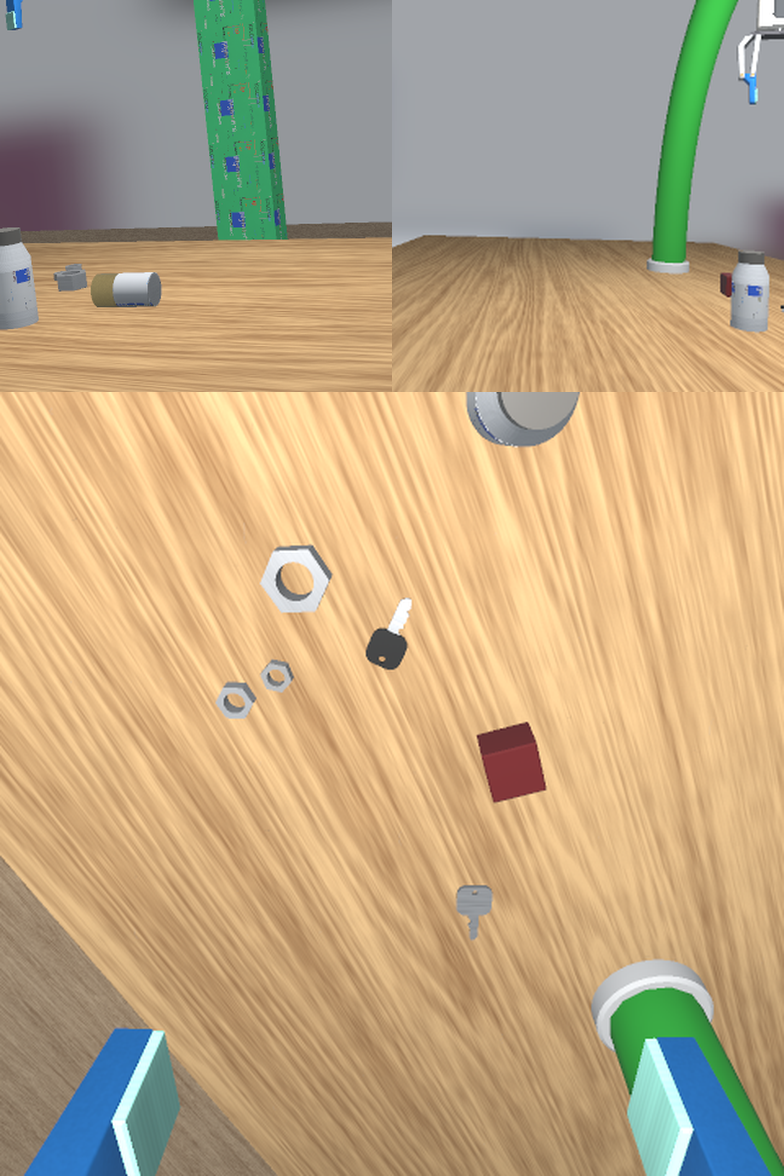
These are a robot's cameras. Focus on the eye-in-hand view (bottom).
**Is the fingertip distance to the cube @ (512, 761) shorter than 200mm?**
no

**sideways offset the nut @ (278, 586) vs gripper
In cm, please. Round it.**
7cm left

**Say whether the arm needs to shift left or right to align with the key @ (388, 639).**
left

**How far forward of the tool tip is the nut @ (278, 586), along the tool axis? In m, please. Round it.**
0.28m

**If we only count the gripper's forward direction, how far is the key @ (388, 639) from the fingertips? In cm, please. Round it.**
29cm

